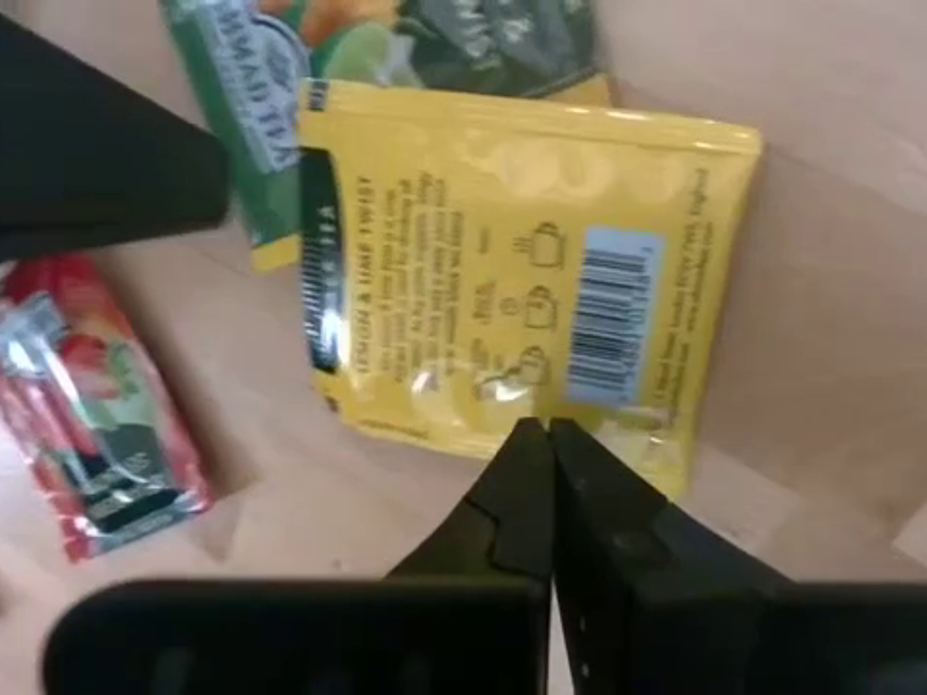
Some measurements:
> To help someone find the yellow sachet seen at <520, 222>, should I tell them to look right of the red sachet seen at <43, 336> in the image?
yes
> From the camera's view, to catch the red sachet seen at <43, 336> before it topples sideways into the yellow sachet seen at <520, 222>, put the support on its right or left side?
right
